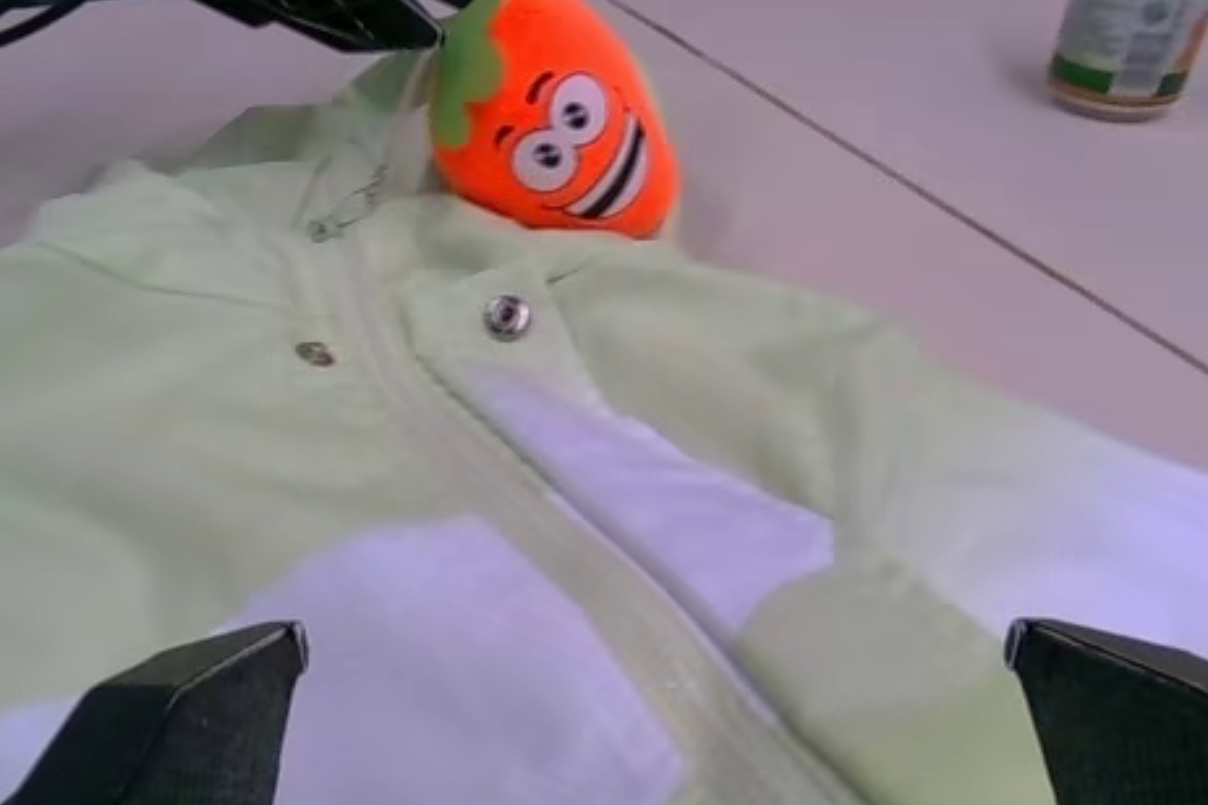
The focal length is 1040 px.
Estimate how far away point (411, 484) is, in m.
0.24
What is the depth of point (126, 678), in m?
0.08
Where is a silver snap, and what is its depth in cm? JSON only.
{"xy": [505, 314], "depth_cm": 28.7}
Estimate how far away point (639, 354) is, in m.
0.28
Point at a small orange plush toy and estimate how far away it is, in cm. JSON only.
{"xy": [550, 137], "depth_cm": 29.9}
